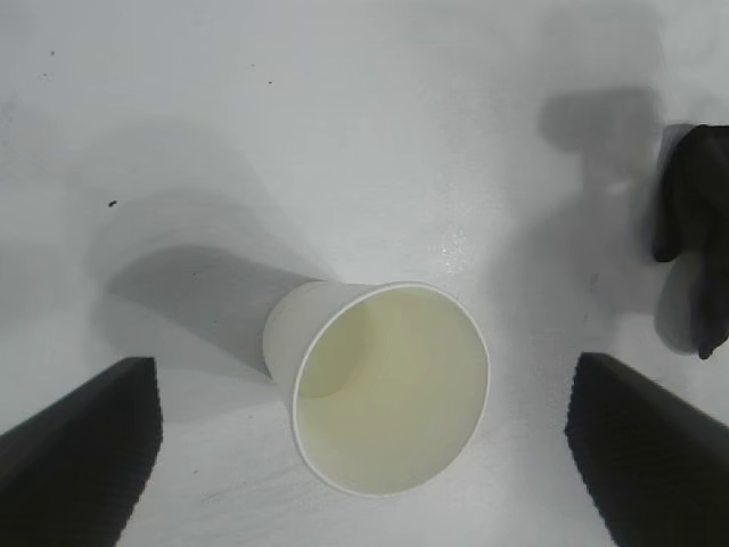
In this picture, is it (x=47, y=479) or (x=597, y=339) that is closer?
(x=47, y=479)

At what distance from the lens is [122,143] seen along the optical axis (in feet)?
0.708

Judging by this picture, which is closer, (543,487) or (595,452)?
(595,452)

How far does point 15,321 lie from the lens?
0.206 meters

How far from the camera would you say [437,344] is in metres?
0.217

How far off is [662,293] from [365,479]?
0.238 m

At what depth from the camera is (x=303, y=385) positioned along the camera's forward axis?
9.82 inches

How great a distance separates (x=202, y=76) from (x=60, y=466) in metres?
0.172

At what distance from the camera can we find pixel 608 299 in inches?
12.94

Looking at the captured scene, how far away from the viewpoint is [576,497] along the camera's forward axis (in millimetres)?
332

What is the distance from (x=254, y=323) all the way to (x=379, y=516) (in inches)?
4.46

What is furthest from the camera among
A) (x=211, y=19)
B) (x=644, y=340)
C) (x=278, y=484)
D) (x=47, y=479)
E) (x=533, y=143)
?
(x=644, y=340)

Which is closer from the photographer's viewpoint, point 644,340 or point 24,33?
point 24,33

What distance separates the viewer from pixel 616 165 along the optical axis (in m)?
0.322

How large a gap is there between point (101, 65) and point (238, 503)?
0.179m

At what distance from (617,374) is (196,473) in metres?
0.186

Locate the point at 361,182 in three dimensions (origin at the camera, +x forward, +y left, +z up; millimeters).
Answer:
(259, 4, 33)

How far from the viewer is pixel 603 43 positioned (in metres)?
0.311

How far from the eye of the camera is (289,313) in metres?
0.217

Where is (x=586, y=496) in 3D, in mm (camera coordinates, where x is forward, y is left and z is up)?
(335, -121, -135)

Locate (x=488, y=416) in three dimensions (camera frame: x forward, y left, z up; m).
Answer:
(0.300, -0.059, -0.081)

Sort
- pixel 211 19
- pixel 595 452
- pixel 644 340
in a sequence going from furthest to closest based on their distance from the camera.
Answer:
pixel 644 340 → pixel 211 19 → pixel 595 452

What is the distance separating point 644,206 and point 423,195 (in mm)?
144
